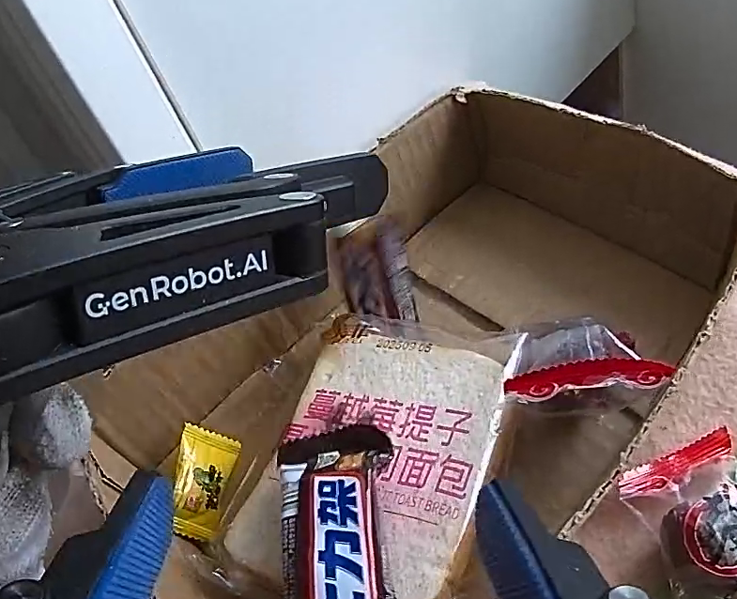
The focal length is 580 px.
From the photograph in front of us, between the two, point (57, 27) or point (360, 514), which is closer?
point (360, 514)

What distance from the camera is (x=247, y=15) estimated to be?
0.935ft

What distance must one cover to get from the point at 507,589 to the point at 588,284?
19.3 cm

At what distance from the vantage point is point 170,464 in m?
0.244

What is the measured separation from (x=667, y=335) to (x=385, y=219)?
145 mm

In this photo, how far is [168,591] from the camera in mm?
156

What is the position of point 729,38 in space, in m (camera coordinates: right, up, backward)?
(0.448, 0.323, -0.555)

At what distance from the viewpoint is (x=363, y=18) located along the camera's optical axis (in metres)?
0.344

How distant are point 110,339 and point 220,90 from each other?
0.245m

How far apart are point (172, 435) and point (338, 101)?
0.231 meters

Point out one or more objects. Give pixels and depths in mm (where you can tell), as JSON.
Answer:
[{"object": "dark wrapped snack", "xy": [717, 538], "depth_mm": 151}, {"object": "open cardboard box", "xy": [729, 232], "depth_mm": 212}, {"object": "red-edged clear packet", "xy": [581, 356]}, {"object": "bread pack", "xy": [400, 431], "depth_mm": 184}, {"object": "yellow candy", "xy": [204, 480], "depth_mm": 223}]

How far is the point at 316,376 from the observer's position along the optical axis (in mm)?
215

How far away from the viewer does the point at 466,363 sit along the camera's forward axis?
193 mm

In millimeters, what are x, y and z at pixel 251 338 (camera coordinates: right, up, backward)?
(-53, -18, -259)

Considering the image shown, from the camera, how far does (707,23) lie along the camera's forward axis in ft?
1.858

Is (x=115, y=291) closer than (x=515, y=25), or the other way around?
(x=115, y=291)

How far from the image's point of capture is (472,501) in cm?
16.4

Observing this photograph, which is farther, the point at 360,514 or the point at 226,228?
the point at 360,514
